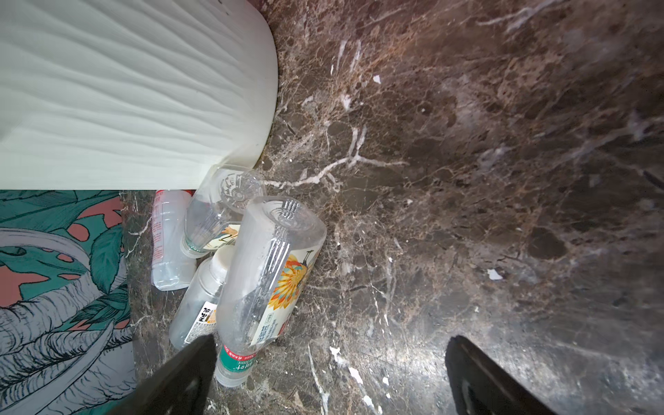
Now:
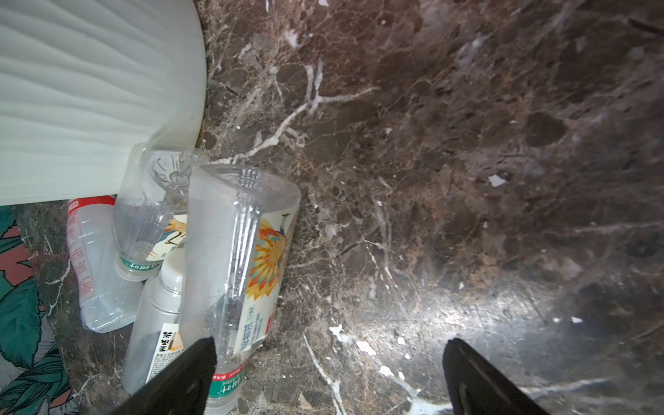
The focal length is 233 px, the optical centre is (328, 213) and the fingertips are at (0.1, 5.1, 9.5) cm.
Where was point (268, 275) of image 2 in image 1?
[287, 293]
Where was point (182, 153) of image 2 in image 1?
[244, 173]
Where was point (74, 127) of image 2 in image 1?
[176, 150]
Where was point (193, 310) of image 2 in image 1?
[228, 302]
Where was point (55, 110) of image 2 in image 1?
[167, 139]
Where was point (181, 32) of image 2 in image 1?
[262, 80]
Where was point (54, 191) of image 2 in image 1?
[153, 186]
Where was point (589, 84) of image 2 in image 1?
[594, 218]
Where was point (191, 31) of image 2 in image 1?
[270, 78]
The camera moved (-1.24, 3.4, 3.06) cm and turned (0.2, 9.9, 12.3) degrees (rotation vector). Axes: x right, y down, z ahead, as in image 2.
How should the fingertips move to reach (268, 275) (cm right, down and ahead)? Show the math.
In image 1: (287, 293)
Lens distortion: small, but non-square pixels can throw off triangulation
Estimated depth ≈ 16.1 cm
Right of the camera ≈ -4.2 cm
Down from the camera ≈ 4.0 cm
Offset = (right, down, depth) - fingertips = (-4.2, 4.0, 16.1) - (0.1, 5.1, 9.5) = (-4.3, -1.1, 6.6) cm
Is that point where the fingertips would close? no
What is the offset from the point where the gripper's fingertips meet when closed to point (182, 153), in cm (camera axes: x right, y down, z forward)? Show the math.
In image 1: (244, 173)
Lens distortion: small
Without the rotation = (244, 173) rotated by (-0.2, -9.9, -12.3) degrees = (188, 195)
Parallax in y = 195 - 153 = 42 px
Pixels from centre = 195 - 213 = -18 px
Depth = (focal length · move down - pixels from centre · move ahead) / parallax = (233 · 3.4 - (-18) · 3.06) / 42 = (792.2 - (-55.08)) / 42 = 847.28 / 42 = 20.2 cm
Right of the camera ≈ -12.7 cm
Down from the camera ≈ -4.9 cm
Offset = (right, down, depth) - fingertips = (-12.7, -4.9, 20.2) - (0.1, 5.1, 9.5) = (-12.8, -10.0, 10.7) cm
Is that point where the fingertips would close? no
